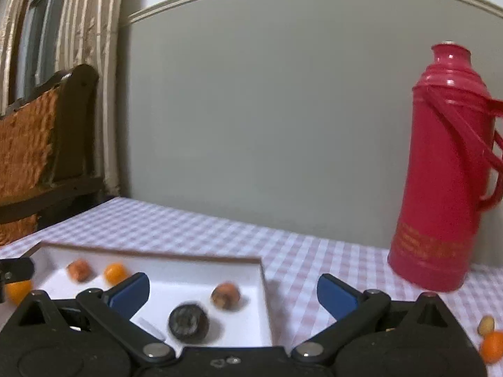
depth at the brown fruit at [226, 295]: 27.1 cm.
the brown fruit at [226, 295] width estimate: 3.3 cm.
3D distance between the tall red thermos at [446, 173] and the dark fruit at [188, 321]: 35.3 cm.
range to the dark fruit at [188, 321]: 22.7 cm.
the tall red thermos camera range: 25.2 cm.
